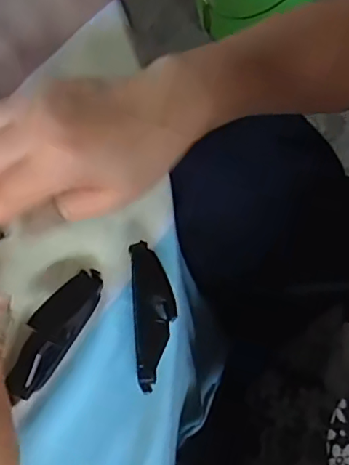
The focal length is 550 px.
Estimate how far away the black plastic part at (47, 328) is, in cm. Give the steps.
Endpoints: (98, 271), (11, 401)
True span ~ 8.5 cm
Apparent span = sqrt((98 - 11)**2 + (401 - 271)**2) = 156 px
Depth = focal length * true span / apparent span = 550 * 8.5 / 156 = 30.0 cm
